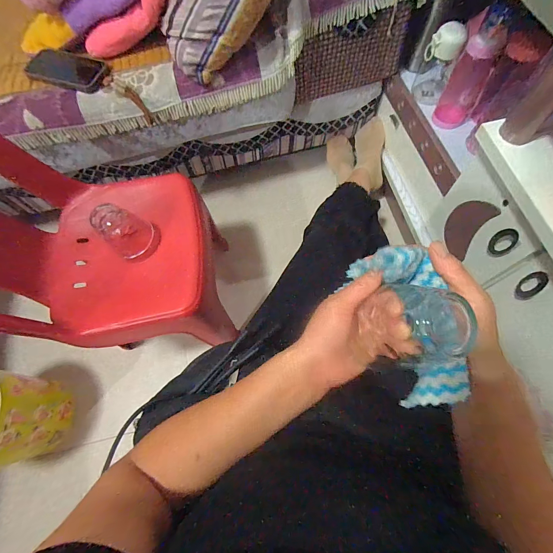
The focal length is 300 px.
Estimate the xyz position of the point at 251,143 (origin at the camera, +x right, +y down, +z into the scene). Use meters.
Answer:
(-0.074, -0.387, 0.878)

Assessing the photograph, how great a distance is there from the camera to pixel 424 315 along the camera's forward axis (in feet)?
0.864

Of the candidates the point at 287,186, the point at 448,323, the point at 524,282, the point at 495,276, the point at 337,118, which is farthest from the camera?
the point at 287,186

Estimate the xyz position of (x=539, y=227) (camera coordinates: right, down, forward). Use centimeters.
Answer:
(39.3, -7.4, 45.3)

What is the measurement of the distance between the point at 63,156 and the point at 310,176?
0.644 metres

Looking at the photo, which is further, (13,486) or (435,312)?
(13,486)

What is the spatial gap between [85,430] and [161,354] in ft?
0.816

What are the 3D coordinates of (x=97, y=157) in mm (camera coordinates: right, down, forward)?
(-413, -274, 699)

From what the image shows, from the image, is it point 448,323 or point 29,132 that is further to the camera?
point 29,132

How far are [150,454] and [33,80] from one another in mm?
753

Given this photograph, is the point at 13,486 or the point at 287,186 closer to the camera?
the point at 13,486

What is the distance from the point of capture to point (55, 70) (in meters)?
0.606

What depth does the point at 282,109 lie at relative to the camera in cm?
74.4

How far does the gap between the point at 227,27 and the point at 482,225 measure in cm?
60.3

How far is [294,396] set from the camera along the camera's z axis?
280 millimetres

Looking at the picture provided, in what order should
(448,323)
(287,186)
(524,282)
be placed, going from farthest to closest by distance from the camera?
(287,186) > (524,282) > (448,323)

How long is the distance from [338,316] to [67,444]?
2.700 ft

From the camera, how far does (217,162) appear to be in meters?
0.889

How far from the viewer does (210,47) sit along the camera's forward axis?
55.8cm

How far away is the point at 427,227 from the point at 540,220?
333 millimetres

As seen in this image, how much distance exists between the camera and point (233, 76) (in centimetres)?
62.6

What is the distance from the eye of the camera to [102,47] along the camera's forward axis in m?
0.600

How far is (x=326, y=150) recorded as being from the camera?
93.7 centimetres
